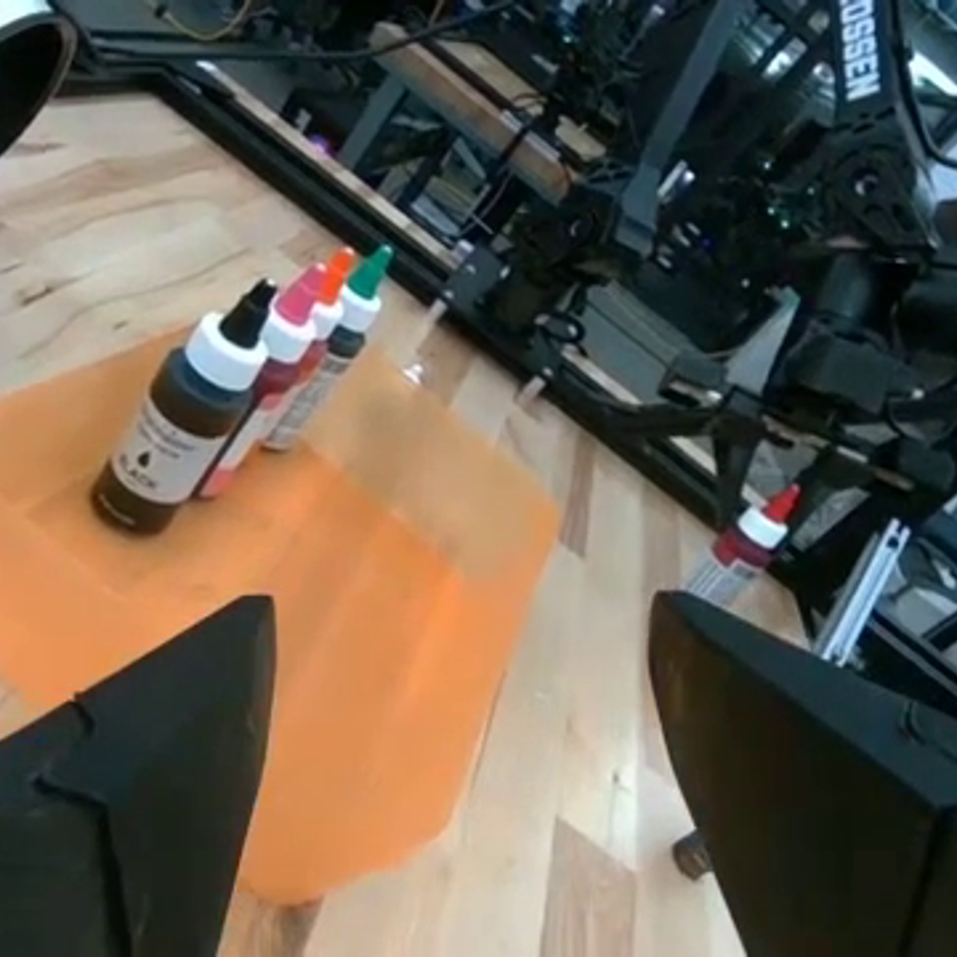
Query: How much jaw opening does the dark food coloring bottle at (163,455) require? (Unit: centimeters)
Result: 3.4 centimeters wide.
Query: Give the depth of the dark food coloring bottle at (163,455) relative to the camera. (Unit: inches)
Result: 13.2 inches from the camera.
